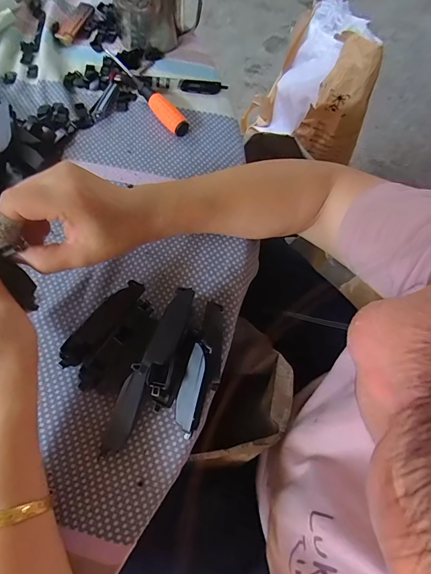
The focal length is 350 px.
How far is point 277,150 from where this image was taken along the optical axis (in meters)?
0.739

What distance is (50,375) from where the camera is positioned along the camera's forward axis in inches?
11.42

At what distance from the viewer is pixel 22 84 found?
41.0cm

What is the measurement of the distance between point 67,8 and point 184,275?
0.436 meters

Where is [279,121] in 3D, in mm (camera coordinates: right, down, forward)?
(200, -529, 1108)

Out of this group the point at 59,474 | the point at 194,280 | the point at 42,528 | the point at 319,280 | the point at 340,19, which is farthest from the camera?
the point at 340,19

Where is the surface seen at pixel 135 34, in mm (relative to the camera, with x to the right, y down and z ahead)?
(-102, -324, 429)

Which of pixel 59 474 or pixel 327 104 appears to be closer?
pixel 59 474

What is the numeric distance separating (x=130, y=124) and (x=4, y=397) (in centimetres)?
32.3

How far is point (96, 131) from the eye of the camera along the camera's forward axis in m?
0.388

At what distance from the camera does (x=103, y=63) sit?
431 mm

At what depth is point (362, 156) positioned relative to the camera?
1496 mm

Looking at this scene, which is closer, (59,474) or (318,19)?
(59,474)

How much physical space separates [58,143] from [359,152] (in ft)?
4.637

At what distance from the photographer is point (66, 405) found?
28.3 centimetres

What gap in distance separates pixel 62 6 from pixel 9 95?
0.562ft

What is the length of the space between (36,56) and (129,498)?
19.95 inches

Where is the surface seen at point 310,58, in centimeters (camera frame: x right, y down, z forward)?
(27.0, -66.1, 100.1)

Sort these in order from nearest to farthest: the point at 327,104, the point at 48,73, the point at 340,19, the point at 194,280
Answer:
the point at 194,280
the point at 48,73
the point at 327,104
the point at 340,19

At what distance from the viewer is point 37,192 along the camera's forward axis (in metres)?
0.215

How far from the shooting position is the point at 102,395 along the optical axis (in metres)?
0.289

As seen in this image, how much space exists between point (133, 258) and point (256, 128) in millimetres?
982

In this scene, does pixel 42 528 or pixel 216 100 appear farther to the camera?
pixel 216 100
